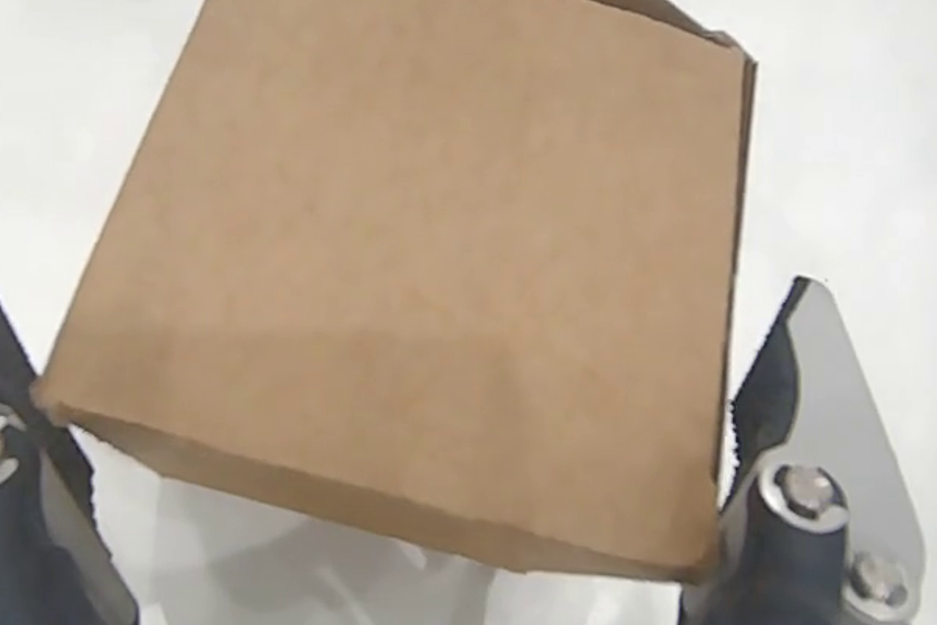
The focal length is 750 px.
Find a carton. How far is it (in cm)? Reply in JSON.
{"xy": [421, 240], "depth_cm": 9.8}
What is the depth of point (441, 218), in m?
0.10
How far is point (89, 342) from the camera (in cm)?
8.9
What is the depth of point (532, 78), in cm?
10.9
